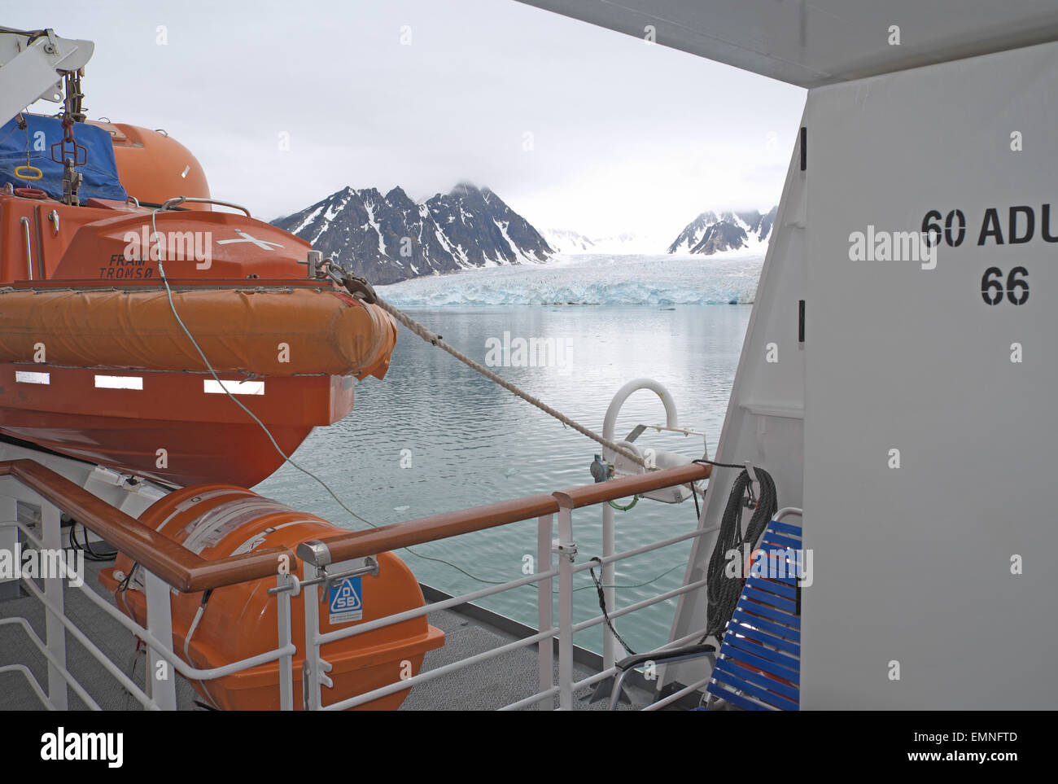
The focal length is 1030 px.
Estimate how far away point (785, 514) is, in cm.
336.5
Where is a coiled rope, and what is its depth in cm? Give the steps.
Location: (733, 540)
Opposite edges: (704, 640), (757, 469)
Size in the image = √((757 - 704)² + (640 - 469)²) = 179 px
True size ≈ 59.6 cm
Depth = focal length · true size / size in the image = 1030 · 59.6 / 179 = 342.9 cm
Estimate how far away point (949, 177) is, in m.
2.246
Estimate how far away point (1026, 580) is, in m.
2.199
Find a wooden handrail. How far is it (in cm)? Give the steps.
Location: (501, 514)
Opposite edges: (330, 549), (711, 466)
Size in the image = √((711 - 330)² + (549 - 466)²) = 390 px
True size ≈ 109.2 cm
Depth = focal length · true size / size in the image = 1030 · 109.2 / 390 = 288.4 cm
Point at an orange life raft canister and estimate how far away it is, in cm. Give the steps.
Location: (256, 608)
Opposite edges: (120, 554), (418, 668)
Size in the image = √((418 - 120)² + (668 - 554)²) = 319 px
True size ≈ 108.4 cm
Depth = focal length · true size / size in the image = 1030 · 108.4 / 319 = 350.0 cm
